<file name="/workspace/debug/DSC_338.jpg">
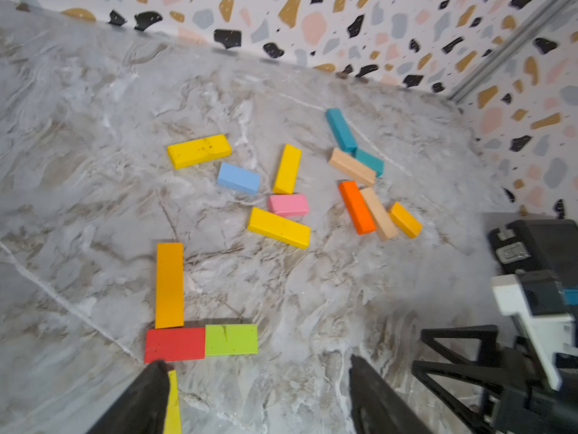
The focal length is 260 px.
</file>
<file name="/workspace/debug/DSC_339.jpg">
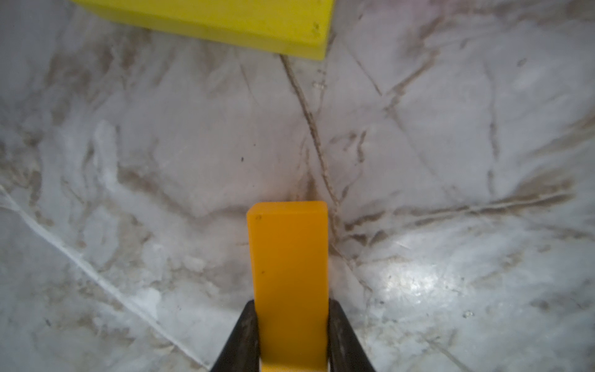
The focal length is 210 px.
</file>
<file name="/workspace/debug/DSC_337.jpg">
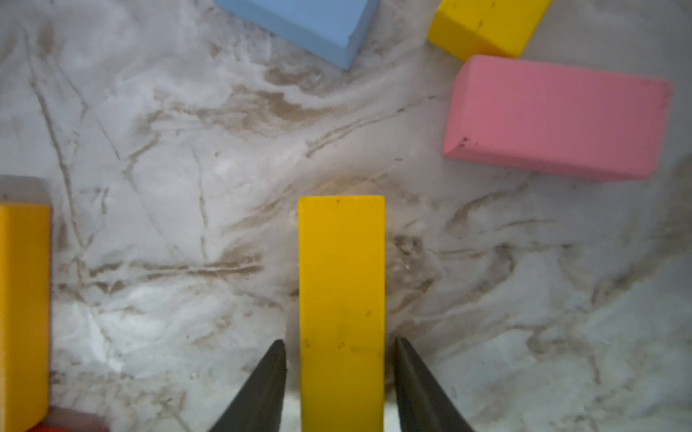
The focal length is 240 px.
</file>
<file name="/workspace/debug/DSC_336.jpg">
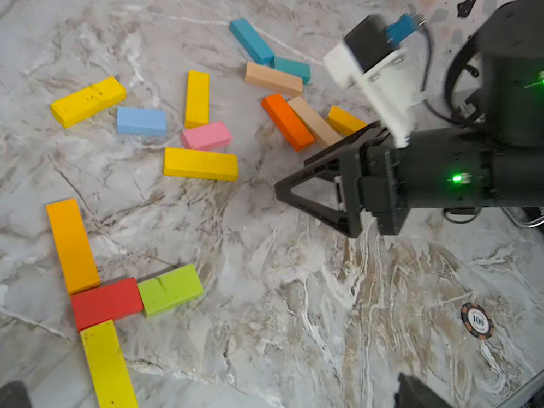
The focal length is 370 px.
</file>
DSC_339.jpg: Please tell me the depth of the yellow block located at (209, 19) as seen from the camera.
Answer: 7 centimetres
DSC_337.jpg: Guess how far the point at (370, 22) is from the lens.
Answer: 9 centimetres
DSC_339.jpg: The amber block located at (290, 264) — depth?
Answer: 7 centimetres
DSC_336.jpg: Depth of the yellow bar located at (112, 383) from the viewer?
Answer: 30 centimetres
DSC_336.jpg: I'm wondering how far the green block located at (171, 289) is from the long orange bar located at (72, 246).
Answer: 10 centimetres
